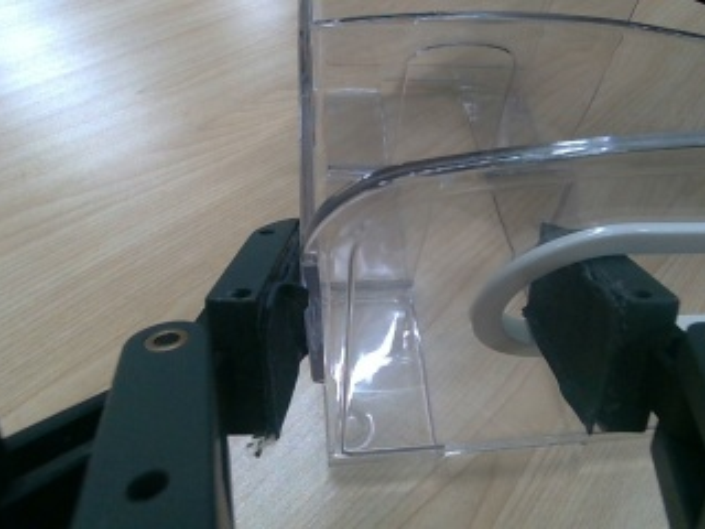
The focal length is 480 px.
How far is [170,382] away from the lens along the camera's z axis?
2.67 inches

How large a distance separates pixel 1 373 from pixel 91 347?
0.105ft

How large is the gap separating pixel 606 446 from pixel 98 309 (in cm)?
22.0

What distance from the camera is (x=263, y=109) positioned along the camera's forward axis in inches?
12.02

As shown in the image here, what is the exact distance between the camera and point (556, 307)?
0.312ft

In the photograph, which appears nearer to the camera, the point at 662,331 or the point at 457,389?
the point at 662,331

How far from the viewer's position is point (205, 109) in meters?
0.30

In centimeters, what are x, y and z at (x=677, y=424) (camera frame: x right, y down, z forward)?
(5.0, 2.5, 6.9)

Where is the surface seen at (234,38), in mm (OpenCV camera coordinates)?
(-85, -164, 353)

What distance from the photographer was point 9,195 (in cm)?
25.3

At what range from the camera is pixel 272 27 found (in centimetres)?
36.7

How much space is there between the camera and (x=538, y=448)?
182mm

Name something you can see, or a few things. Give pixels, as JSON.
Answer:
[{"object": "clear organizer", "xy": [397, 331]}]

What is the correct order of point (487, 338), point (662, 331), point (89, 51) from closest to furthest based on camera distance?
point (662, 331) < point (487, 338) < point (89, 51)

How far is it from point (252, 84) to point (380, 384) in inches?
8.75

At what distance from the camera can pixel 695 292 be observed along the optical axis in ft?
0.75

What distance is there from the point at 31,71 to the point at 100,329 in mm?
208

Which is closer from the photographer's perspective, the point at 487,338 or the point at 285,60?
the point at 487,338
